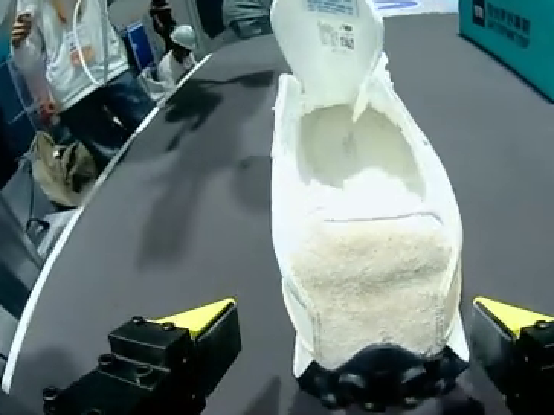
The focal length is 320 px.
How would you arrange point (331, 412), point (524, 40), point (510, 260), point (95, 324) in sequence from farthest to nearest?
point (524, 40) → point (95, 324) → point (510, 260) → point (331, 412)

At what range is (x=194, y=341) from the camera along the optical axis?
8.8 centimetres

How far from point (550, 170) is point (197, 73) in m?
0.725

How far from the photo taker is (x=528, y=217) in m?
0.184

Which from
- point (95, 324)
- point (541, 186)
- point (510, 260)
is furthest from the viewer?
point (95, 324)

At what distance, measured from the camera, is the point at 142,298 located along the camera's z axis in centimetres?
24.3

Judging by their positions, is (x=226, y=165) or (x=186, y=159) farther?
(x=186, y=159)

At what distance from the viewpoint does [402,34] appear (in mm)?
588

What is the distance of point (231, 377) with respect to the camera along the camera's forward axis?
0.577 feet

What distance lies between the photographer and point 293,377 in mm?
166

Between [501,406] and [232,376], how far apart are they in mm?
151

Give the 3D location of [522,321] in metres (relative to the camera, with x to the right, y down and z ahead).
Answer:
(0.067, 0.034, 0.068)

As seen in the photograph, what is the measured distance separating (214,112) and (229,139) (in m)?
0.115

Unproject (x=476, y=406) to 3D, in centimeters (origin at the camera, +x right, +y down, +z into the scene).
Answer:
(9.3, 10.5, 11.8)

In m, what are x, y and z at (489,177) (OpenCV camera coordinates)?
(0.174, -0.024, 0.226)

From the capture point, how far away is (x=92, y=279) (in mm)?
278

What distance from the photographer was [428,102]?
13.32 inches

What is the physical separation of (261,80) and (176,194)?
299 millimetres

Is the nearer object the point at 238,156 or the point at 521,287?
the point at 521,287

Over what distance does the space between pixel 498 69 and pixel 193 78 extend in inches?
24.54

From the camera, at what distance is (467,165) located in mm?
244

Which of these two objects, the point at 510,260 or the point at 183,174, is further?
the point at 183,174

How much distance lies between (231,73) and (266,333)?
0.560m
